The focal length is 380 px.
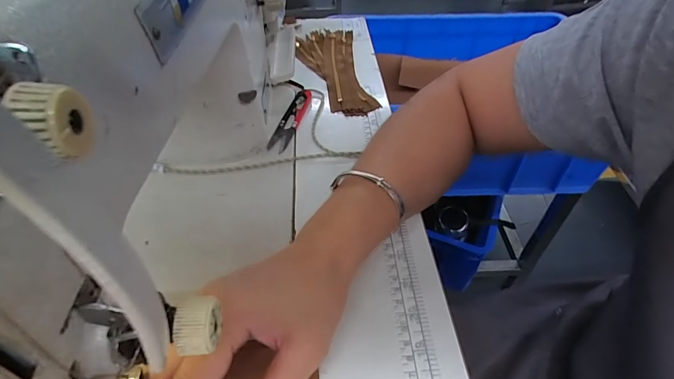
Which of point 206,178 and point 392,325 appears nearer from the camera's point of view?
point 392,325

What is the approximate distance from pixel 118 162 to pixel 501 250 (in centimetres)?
102.9

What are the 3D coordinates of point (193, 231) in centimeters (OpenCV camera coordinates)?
(-12.1, 3.6, 32.3)

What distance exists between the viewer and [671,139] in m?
0.24

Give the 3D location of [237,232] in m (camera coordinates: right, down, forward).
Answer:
(-0.085, 0.037, 0.325)

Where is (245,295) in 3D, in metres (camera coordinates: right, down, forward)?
(-0.050, 0.057, 0.207)

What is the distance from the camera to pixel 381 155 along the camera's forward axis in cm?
30.4

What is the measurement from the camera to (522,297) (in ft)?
1.59

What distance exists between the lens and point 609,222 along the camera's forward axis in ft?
4.11

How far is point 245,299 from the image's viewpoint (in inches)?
8.06

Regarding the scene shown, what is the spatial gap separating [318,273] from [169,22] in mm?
153

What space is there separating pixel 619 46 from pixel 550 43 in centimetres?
5.0

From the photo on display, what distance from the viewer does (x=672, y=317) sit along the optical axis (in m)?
0.20

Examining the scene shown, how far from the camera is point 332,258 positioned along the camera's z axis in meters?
0.24

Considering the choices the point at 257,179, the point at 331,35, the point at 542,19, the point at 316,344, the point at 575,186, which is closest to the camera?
the point at 316,344

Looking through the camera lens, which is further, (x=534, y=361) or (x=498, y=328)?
(x=498, y=328)

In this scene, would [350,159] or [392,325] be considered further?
[350,159]

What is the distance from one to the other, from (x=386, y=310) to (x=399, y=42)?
2.278 ft

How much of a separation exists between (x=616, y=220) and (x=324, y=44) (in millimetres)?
1211

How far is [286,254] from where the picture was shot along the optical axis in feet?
0.80

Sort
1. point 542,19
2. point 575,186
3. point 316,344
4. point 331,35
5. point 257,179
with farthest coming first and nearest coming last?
1. point 542,19
2. point 575,186
3. point 331,35
4. point 257,179
5. point 316,344

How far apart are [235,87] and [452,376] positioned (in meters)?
0.28

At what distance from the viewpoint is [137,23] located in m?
0.15
